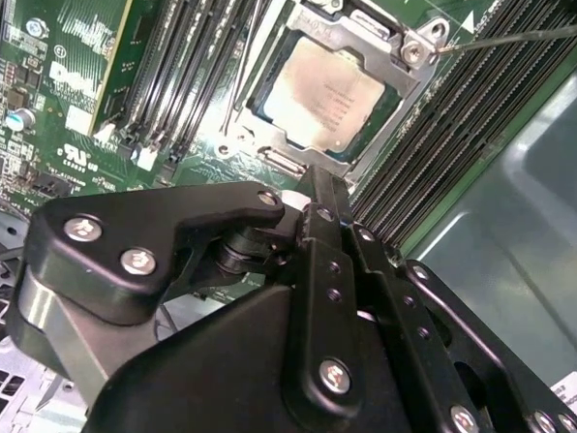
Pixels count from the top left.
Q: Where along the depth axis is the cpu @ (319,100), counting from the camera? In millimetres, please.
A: Roughly 169 millimetres
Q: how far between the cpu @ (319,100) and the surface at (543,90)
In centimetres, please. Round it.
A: Roughly 10 centimetres
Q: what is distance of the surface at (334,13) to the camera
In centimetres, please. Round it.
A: Roughly 16 centimetres
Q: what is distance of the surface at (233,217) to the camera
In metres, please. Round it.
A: Roughly 0.10 metres
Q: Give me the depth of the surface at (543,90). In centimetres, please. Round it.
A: Roughly 17 centimetres
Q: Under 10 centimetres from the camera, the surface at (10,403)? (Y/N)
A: N
